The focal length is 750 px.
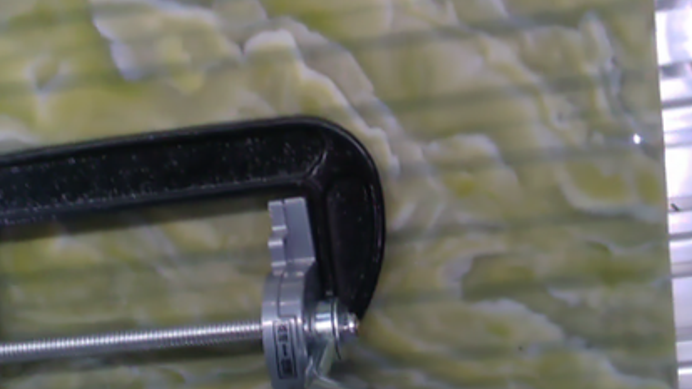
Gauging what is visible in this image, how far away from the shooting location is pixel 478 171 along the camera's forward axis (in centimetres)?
45.6

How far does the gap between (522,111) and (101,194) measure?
10.20 inches

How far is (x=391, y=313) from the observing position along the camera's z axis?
0.469 metres

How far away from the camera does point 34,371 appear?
0.490 m

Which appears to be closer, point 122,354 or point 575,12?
point 575,12

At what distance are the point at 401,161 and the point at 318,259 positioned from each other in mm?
79

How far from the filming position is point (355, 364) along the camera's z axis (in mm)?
474

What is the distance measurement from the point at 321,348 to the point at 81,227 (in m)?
0.185

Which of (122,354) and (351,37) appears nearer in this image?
(351,37)

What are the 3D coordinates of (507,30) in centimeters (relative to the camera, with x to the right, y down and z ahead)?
(9.5, -9.6, 44.7)

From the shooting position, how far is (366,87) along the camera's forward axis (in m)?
0.457

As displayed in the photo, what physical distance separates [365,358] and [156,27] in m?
0.242

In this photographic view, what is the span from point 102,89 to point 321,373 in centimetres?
22.2

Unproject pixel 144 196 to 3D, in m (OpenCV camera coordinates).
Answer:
(-0.122, 0.001, 0.458)

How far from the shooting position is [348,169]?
1.469ft

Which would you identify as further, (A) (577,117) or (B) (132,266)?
(B) (132,266)

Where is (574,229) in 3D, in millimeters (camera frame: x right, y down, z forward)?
(138, 21, 455)

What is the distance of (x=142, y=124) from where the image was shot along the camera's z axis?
46.9 cm

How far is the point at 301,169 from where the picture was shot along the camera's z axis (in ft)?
1.475

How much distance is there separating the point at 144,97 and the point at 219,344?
0.162 meters

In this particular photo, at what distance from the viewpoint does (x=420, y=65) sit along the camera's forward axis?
0.453 metres
